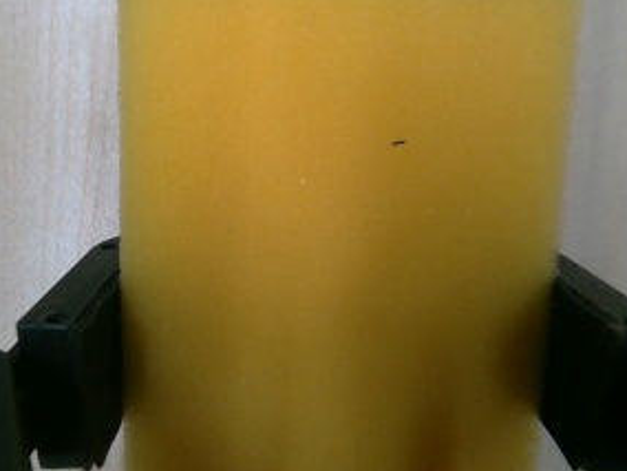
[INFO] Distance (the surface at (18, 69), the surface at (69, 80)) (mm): 12
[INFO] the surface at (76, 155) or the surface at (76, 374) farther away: surface at (76, 155)
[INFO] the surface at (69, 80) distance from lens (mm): 105
